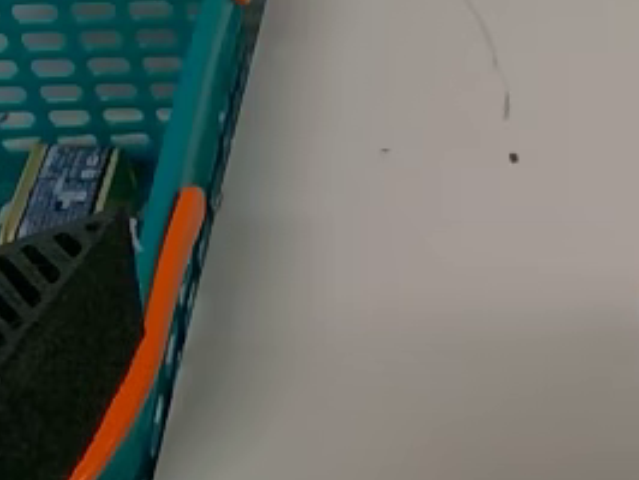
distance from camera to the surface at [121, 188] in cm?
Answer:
around 57.9 centimetres
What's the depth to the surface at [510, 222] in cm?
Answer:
around 38.5 centimetres
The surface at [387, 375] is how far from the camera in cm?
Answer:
around 34.3 centimetres
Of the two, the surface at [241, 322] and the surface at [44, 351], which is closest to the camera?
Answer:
the surface at [44, 351]
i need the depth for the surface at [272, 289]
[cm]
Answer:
around 37.6 centimetres
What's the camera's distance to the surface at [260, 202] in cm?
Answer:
around 40.8 centimetres
